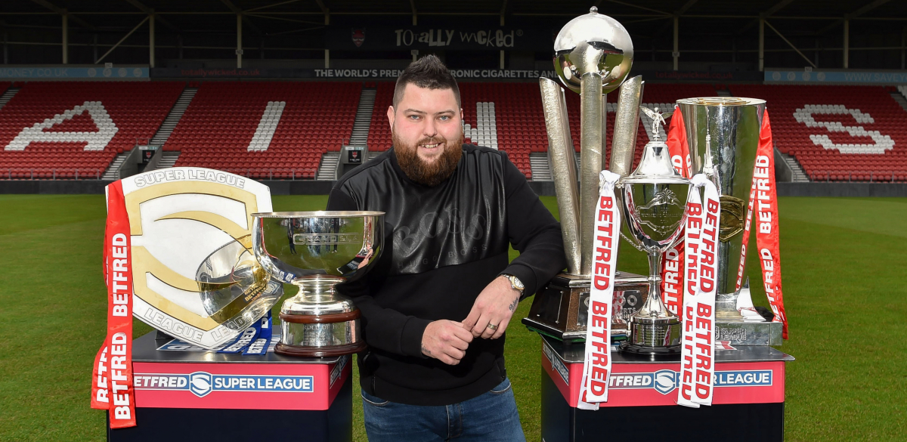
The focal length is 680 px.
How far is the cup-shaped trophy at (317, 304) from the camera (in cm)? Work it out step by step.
Edge pixels: (319, 210), (318, 357)
Physical size ≈ 30.1 cm
Apparent size = √((319 - 318)² + (357 - 210)²) = 147 px
Depth = focal length × physical size / apparent size = 680 × 30.1 / 147 = 139.2 cm
